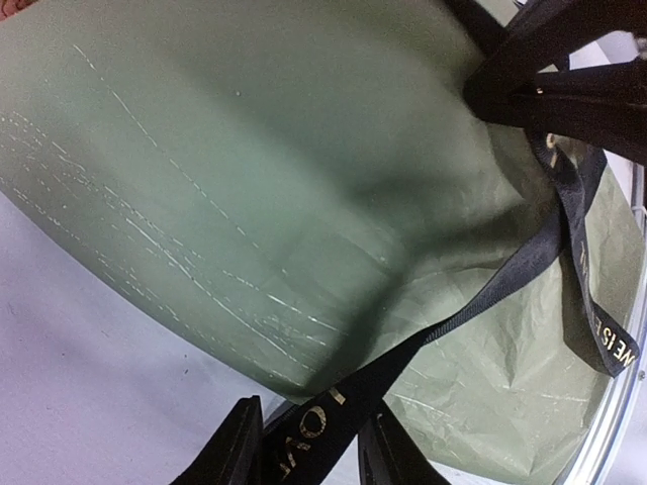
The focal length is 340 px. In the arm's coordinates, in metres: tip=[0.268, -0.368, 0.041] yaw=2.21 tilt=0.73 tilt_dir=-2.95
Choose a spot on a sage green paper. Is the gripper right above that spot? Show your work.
Sage green paper: pixel (275, 105)
Going straight down, the gripper lands at: (288, 389)
Offset right in the picture ≈ -0.012 m
Offset up in the picture ≈ 0.103 m
Picture right, in the arm's axes = (cos(yaw), sin(yaw)) = (cos(2.21), sin(2.21)) = (-0.597, 0.803)
Picture up, in the arm's axes = (-sin(yaw), cos(yaw)) = (-0.803, -0.597)
Move = offset right × picture right + offset up × picture up = -0.012 × (-0.597, 0.803) + 0.103 × (-0.803, -0.597) = (-0.076, -0.071) m
Target = tip + move = (0.268, -0.368) + (-0.076, -0.071) = (0.192, -0.439) m
Length of the move = √((-0.076)² + (-0.071)²) = 0.104 m
Lined up (within 0.02 m)? 0.104 ≥ 0.02, so no
